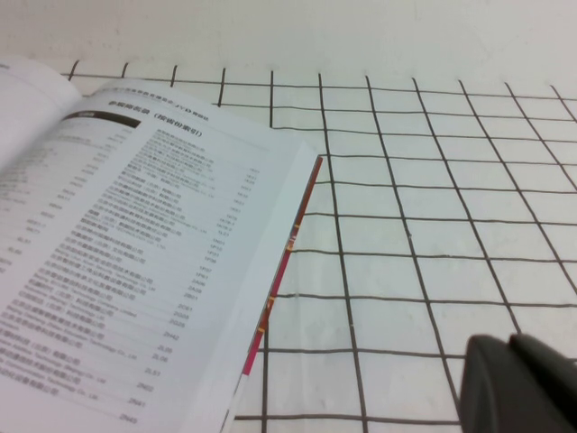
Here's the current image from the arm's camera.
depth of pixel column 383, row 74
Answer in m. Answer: It's about 0.525 m away.
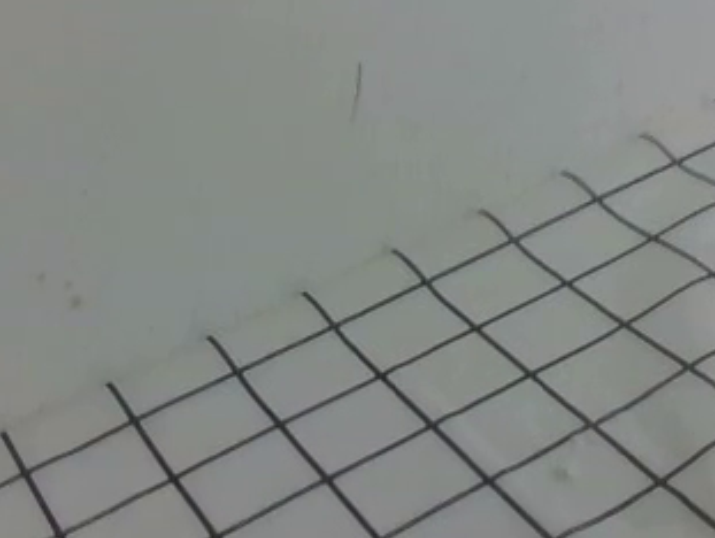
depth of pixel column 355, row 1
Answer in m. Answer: It's about 0.605 m away.
